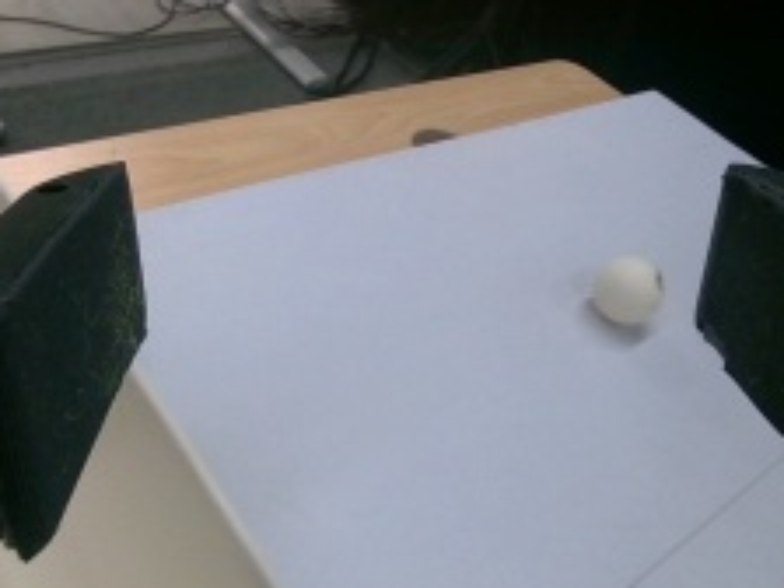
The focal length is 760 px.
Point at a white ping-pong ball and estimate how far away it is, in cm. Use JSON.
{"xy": [628, 285], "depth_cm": 42.6}
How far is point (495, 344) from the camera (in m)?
0.412
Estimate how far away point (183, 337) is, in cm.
36.8
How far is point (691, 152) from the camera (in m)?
0.638
